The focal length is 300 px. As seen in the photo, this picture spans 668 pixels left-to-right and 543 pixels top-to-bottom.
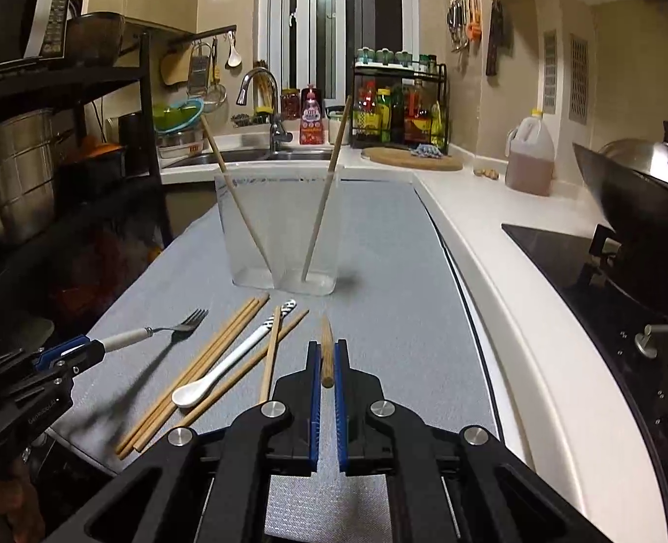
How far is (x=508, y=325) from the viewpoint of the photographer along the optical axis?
0.801ft

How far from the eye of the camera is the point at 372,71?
3.400 ft

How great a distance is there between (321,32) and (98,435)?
1621 millimetres

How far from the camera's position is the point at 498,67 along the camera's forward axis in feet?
2.22

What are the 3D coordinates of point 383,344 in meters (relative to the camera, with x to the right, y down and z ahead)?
(0.051, 0.074, 0.300)

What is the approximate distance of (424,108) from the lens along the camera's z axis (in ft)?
3.52

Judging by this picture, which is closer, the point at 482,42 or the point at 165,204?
the point at 482,42

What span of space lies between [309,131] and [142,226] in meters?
0.80

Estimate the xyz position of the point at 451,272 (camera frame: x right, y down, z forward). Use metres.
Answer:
(0.171, 0.001, 0.415)

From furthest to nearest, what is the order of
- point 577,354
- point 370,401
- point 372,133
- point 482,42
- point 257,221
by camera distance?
1. point 372,133
2. point 482,42
3. point 257,221
4. point 577,354
5. point 370,401

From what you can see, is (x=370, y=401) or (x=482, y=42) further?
(x=482, y=42)

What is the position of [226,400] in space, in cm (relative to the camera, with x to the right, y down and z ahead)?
(-9.4, 11.3, 23.4)

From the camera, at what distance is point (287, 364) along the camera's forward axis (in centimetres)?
27.6

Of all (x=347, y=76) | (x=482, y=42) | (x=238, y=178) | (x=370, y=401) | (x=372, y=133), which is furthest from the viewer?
(x=347, y=76)

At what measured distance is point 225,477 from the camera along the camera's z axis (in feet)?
0.17

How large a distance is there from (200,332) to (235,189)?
0.17 m

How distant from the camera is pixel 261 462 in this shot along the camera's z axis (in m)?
0.06

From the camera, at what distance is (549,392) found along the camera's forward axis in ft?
0.56

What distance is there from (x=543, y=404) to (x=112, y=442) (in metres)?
0.35

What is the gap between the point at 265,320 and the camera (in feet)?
1.09

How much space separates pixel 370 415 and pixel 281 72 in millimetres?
1600

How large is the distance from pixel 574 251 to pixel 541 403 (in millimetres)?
341
